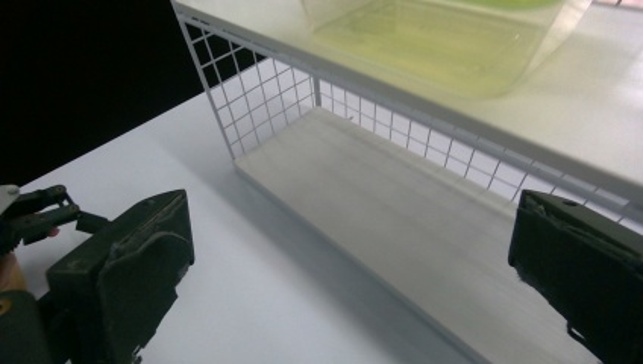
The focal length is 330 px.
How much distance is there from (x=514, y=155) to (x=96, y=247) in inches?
5.65

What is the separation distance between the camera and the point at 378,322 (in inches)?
11.03

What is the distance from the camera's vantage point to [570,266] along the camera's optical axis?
7.1cm

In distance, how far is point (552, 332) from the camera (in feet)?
0.813

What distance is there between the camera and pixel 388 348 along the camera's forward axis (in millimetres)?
266

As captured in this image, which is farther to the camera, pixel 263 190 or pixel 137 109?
pixel 137 109

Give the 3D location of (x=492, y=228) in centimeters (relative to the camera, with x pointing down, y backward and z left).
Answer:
(4.5, -31.5, -16.4)

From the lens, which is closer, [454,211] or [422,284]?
[422,284]

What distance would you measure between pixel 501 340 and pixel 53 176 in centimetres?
55.4

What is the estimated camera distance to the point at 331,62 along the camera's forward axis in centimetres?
18.2

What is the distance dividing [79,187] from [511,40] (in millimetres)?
494

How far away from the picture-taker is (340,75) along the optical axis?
0.593ft

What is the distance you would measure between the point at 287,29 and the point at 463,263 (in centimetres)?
24.2

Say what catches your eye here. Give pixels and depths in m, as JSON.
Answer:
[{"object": "green container", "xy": [439, 38], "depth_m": 0.156}]

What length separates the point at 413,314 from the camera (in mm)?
282

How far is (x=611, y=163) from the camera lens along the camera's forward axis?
0.114 meters

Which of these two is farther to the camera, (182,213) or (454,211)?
(454,211)

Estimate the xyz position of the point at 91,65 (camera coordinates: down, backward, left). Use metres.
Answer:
(-0.186, -0.526, 0.369)
